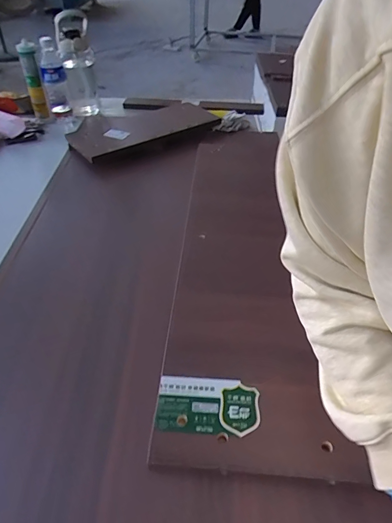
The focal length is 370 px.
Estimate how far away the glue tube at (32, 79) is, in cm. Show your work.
Endpoints: (22, 38), (45, 119)
True size ≈ 23.6 cm
Size in the image = √((45 - 22)² + (119 - 38)²) = 84 px
Distance = focal length × true size / size in the image = 370 × 23.6 / 84 = 104.0 cm
